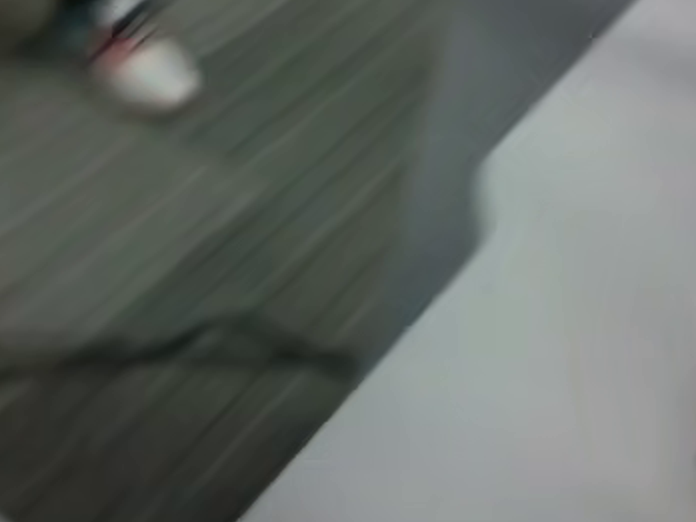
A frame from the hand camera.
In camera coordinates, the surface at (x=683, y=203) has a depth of 52.5 cm.
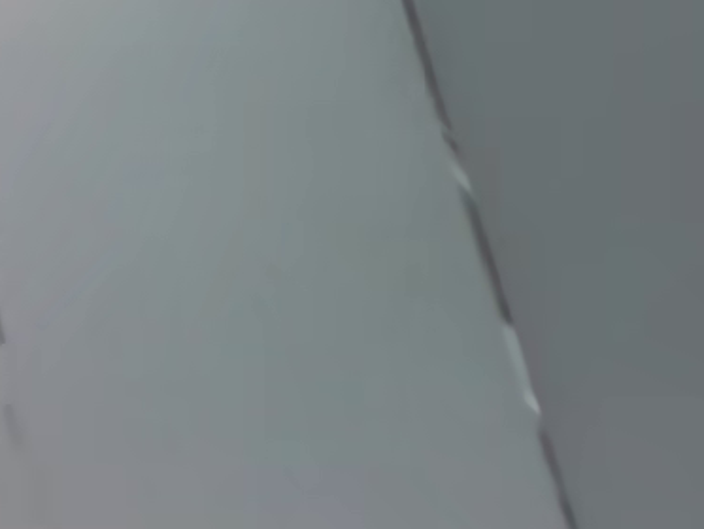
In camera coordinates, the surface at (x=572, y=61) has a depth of 78.6 cm.
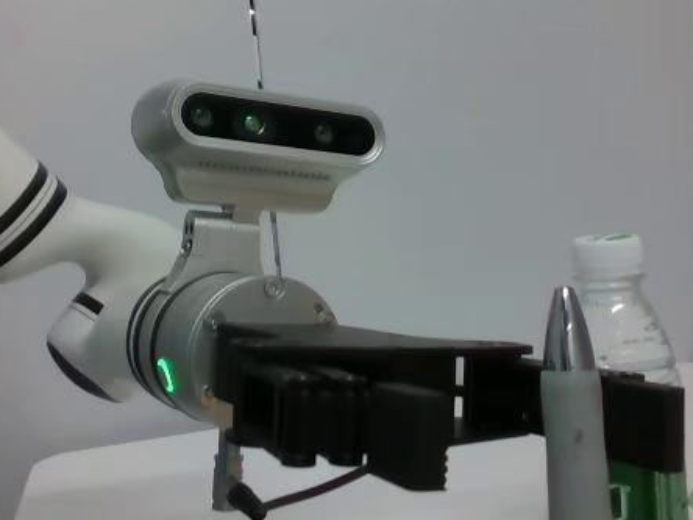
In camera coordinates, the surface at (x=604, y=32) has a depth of 83.4 cm.
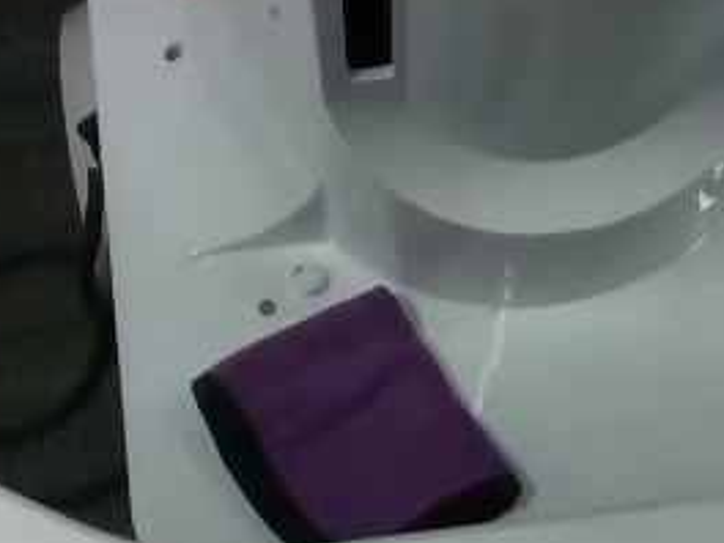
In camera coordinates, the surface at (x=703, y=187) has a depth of 72.2 cm.
